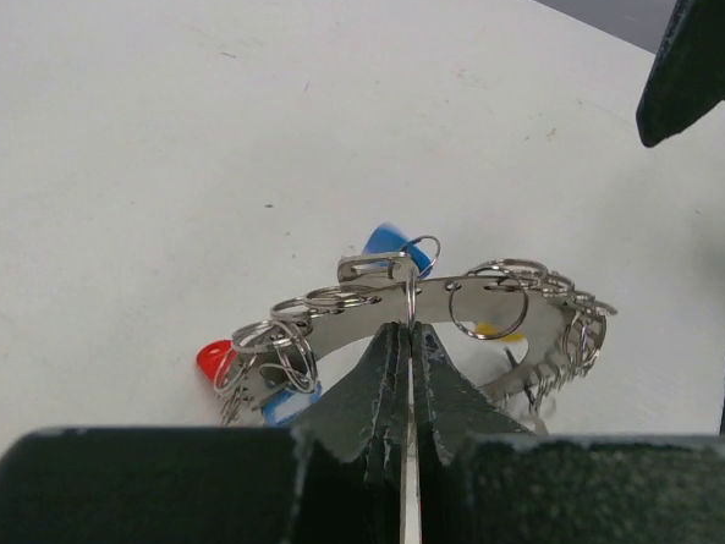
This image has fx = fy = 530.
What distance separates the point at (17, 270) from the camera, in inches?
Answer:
Roughly 11.7 inches.
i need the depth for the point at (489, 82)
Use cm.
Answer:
Roughly 43.9 centimeters.
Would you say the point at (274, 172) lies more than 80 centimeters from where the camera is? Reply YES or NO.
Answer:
NO.
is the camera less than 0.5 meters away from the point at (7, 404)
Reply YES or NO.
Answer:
YES.
